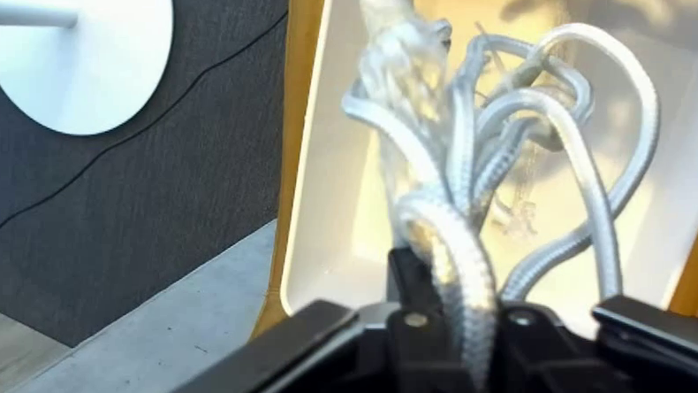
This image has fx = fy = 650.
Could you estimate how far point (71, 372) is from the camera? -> That's 820 millimeters.
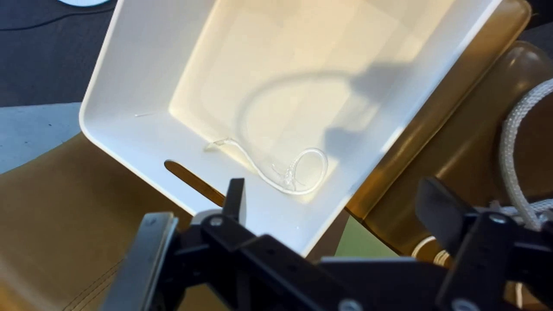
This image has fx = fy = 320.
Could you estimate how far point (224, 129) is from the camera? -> That's 477 millimeters.
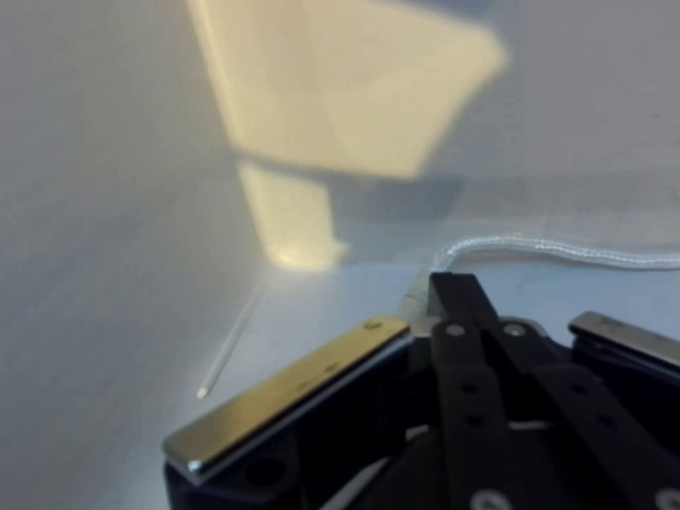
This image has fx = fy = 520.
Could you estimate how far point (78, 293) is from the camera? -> That's 132 millimeters.
